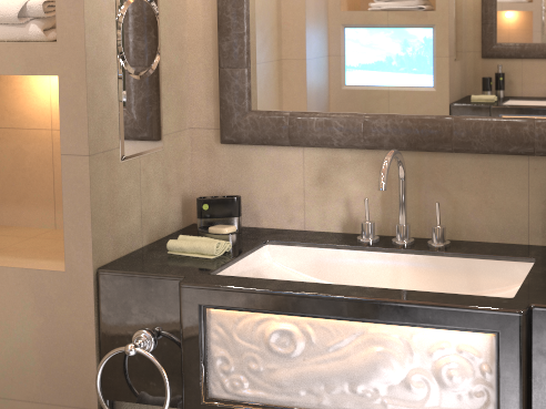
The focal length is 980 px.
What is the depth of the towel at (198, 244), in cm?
256.8
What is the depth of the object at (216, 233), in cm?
266.7
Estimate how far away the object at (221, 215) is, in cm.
276.1
